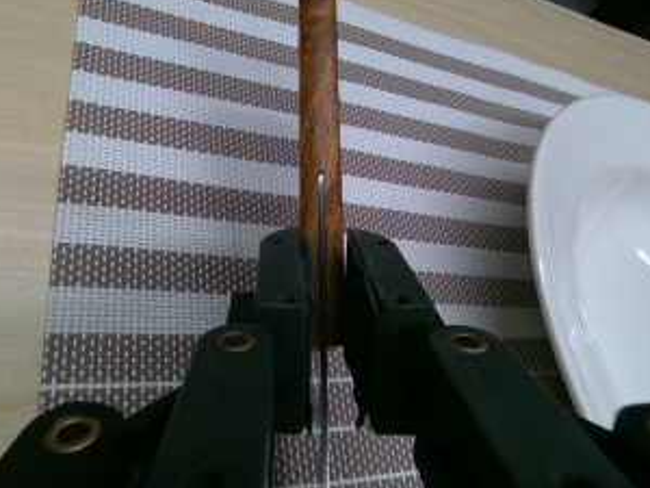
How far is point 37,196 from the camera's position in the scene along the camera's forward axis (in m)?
0.114

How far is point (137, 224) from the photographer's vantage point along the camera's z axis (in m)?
0.123

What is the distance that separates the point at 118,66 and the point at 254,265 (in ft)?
0.249

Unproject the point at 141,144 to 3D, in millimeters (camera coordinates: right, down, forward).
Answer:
(-54, -29, 133)

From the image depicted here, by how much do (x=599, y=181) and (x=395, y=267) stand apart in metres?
0.134

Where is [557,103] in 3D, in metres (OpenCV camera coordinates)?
(0.122, -0.074, 0.258)

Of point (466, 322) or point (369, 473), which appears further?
point (466, 322)

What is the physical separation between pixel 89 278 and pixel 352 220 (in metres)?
0.083

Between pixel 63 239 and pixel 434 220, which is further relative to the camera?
pixel 434 220

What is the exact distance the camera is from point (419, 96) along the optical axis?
0.204m

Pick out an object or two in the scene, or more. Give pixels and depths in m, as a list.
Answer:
- knife [319,150]: 0.100 m

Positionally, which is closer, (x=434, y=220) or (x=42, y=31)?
(x=42, y=31)

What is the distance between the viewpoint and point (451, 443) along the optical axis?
0.066 m

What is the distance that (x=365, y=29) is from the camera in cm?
20.7

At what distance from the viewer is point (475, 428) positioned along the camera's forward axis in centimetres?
5.8

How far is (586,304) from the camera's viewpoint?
0.180 meters

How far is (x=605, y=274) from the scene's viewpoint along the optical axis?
0.192 metres

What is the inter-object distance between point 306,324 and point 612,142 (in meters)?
0.172
